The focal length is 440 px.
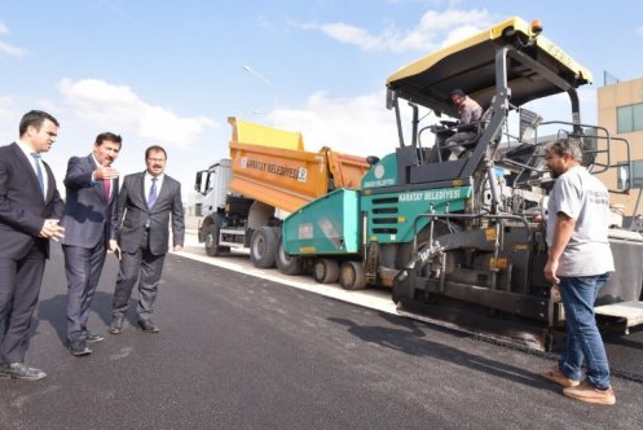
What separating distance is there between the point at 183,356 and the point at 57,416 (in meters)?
1.10

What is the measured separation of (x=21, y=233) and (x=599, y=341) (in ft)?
11.8

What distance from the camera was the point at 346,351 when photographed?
3629 millimetres

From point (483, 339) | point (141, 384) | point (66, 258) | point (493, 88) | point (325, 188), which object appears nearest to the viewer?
point (141, 384)

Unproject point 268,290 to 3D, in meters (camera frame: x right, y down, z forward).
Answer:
(-0.78, 1.11, 6.55)

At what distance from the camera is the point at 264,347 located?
365 centimetres

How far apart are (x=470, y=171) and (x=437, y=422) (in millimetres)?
3056

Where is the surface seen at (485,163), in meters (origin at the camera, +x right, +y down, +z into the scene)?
(1.72, -0.54, 4.63)

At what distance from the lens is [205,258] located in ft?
38.1

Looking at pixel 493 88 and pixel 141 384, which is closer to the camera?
pixel 141 384

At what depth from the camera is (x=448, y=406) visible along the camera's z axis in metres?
2.57

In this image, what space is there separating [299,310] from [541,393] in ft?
9.60

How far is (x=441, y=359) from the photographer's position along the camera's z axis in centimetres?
347

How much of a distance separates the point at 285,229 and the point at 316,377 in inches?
215

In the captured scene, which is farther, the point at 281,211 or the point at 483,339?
the point at 281,211

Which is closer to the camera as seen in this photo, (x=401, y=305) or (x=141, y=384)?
(x=141, y=384)

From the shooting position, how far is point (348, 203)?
6.64m

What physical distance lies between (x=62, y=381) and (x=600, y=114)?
1061 inches

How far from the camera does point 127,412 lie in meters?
2.37

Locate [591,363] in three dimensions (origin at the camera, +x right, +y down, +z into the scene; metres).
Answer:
(1.67, 0.91, 2.74)

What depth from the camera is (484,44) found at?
15.5 feet

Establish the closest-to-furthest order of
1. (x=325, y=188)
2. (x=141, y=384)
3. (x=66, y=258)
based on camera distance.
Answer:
(x=141, y=384) < (x=66, y=258) < (x=325, y=188)

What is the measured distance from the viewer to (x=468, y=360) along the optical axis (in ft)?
11.3
